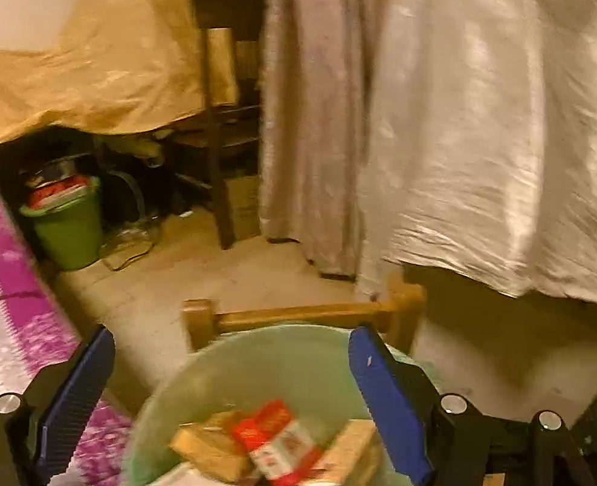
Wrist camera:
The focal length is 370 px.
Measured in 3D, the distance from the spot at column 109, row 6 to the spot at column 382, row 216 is 156.6 centimeters.
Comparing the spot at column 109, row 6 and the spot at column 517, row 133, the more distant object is the spot at column 109, row 6.
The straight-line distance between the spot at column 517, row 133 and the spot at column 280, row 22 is 103.0 centimeters.
